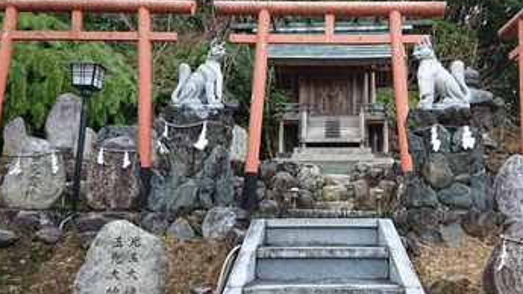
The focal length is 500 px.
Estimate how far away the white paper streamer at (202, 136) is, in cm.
622.7
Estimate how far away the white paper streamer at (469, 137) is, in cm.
611.7
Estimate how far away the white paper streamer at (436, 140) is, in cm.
609.8
